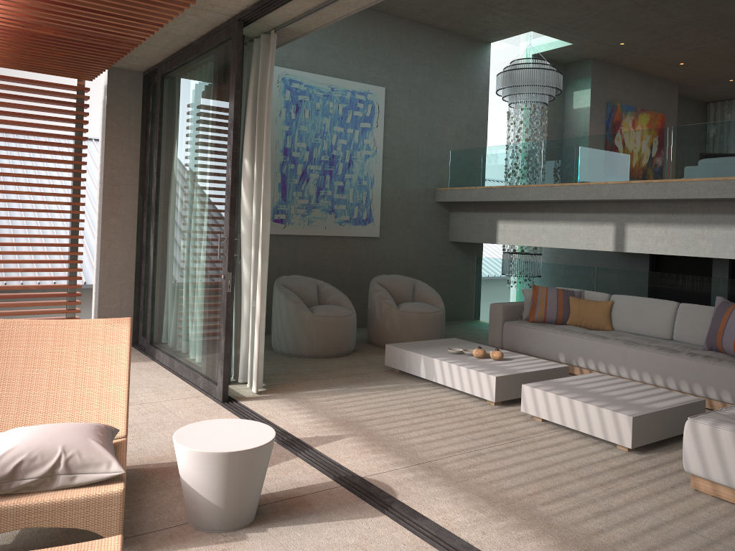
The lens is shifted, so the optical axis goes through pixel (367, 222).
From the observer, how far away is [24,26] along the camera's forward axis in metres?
4.77

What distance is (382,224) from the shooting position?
8739mm

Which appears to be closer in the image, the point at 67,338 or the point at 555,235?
the point at 67,338

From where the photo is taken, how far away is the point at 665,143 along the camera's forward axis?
664cm

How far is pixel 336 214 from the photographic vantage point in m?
8.27

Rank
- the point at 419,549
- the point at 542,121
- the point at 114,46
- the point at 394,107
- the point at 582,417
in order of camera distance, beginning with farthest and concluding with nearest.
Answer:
the point at 542,121 > the point at 394,107 > the point at 114,46 > the point at 582,417 > the point at 419,549

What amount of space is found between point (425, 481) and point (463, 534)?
61 centimetres

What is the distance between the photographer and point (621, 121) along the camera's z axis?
36.0 ft

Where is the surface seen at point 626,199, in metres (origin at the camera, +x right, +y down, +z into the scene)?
(2.76, -0.25, 6.76)

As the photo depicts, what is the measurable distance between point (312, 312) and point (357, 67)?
3.54m

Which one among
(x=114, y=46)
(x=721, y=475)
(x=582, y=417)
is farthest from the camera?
(x=114, y=46)

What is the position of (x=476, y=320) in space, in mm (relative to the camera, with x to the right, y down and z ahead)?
(1660, 1488, 9620)

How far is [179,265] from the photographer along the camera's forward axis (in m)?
5.76

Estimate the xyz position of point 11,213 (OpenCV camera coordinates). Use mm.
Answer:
(-5904, -147, 10509)

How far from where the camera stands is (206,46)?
533 centimetres

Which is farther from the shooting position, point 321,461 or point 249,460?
point 321,461

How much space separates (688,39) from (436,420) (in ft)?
24.9

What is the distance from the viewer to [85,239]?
10302 millimetres

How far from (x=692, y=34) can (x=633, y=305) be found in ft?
15.8

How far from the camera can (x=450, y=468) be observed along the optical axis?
367 cm

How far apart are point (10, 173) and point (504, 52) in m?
7.35

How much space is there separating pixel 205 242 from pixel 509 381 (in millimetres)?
2704

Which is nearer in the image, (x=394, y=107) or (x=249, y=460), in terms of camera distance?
(x=249, y=460)
